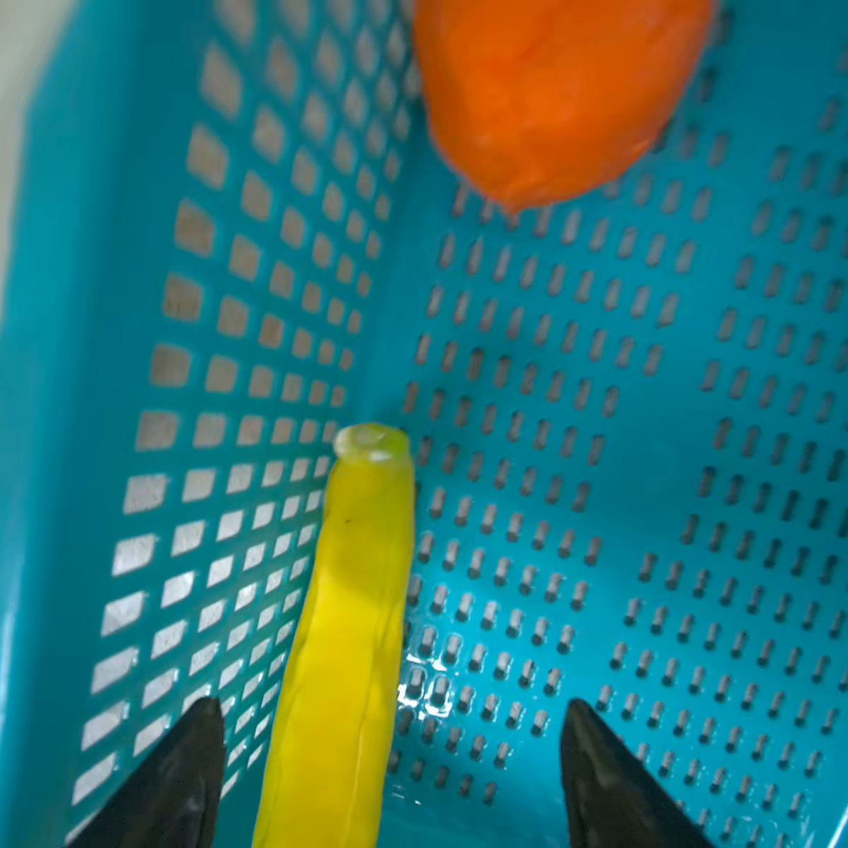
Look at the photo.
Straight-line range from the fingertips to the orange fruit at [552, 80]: 13 centimetres.
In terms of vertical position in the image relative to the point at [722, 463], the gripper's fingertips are further down.
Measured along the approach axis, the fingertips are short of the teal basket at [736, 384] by 8 centimetres.
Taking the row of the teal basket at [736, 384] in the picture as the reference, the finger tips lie below it.
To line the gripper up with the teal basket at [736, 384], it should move 11 centimetres right and 4 centimetres up.
